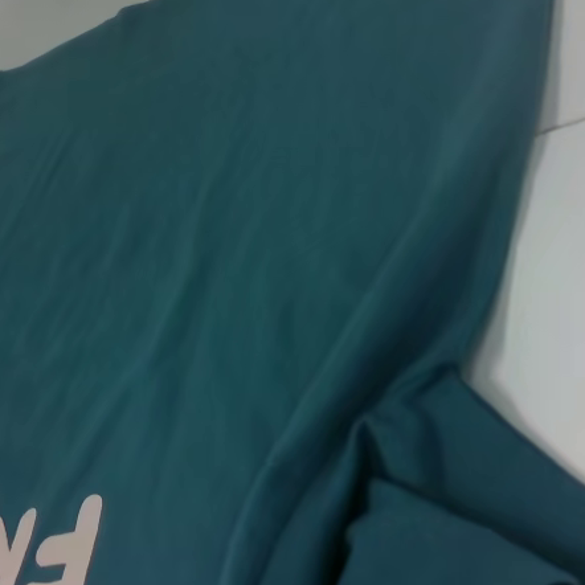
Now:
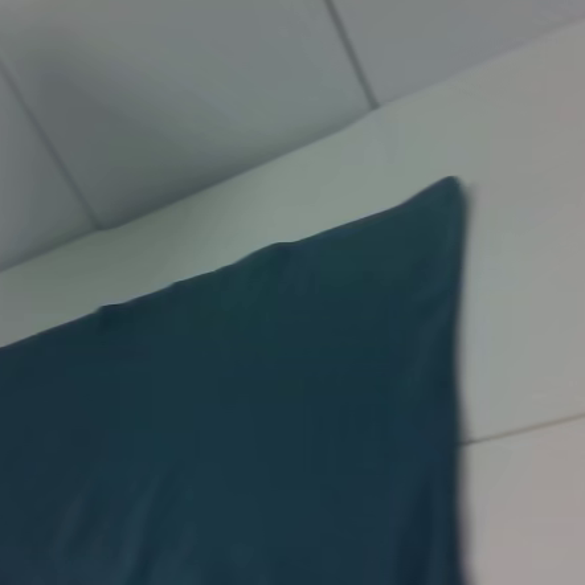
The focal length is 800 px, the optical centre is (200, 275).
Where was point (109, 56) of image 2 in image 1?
out of view
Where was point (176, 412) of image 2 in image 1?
[217, 117]
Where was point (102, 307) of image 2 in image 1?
[124, 9]
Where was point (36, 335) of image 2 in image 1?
[55, 50]
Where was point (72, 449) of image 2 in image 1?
[106, 168]
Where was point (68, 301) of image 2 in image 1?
[85, 8]
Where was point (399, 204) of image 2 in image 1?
out of view
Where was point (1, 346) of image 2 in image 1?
[20, 65]
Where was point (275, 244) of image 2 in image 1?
out of view
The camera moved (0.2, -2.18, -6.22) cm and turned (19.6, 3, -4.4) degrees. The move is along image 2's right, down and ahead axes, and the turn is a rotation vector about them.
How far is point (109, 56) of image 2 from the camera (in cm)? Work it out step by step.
In image 1: out of view, so can't triangulate
Depth ≈ 98.0 cm
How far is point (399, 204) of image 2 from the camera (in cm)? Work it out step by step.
In image 1: out of view, so can't triangulate
Depth ≈ 68.2 cm
